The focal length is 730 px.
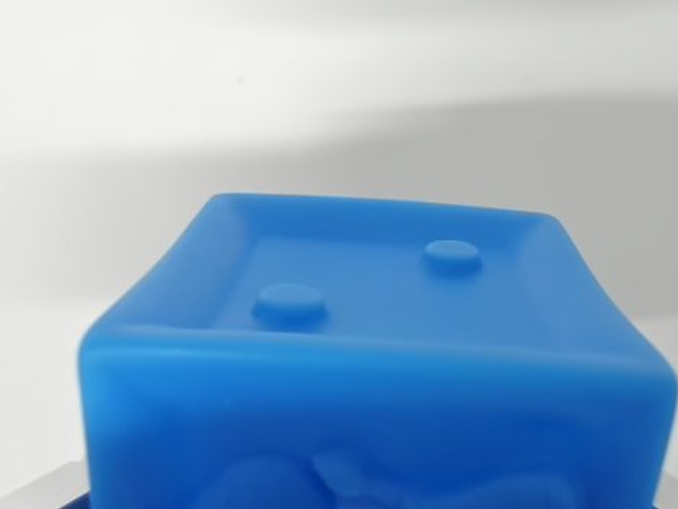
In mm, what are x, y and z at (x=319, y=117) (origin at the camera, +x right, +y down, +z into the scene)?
(-5, -34, 178)

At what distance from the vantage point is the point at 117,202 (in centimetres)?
18.8

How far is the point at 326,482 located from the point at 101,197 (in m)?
0.134

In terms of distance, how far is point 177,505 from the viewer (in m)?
0.076

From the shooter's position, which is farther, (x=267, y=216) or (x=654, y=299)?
(x=654, y=299)

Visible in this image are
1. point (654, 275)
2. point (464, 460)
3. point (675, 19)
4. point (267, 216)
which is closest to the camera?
point (464, 460)

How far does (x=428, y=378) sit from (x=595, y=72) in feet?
0.418

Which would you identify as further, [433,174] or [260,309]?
[433,174]

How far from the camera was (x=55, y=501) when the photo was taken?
9.0 cm

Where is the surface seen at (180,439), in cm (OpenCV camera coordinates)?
(-1.5, 1.8, 7.2)

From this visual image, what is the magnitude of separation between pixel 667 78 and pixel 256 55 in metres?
0.099

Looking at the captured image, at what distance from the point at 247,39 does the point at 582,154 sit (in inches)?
3.40

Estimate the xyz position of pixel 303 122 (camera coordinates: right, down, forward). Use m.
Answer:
(-0.009, -0.032, 0.179)

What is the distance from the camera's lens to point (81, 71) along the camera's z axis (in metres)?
0.178

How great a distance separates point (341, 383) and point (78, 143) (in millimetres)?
137

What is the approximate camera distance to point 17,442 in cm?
21.2

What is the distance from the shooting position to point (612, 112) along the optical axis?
6.82 inches

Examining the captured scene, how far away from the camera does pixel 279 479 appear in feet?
0.242

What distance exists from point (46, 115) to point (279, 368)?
138 mm

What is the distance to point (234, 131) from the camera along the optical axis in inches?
7.11

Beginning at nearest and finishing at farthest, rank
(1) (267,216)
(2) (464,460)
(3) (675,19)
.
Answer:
1. (2) (464,460)
2. (1) (267,216)
3. (3) (675,19)

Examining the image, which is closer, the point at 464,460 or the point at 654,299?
the point at 464,460

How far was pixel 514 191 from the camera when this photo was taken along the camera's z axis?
18.1 centimetres
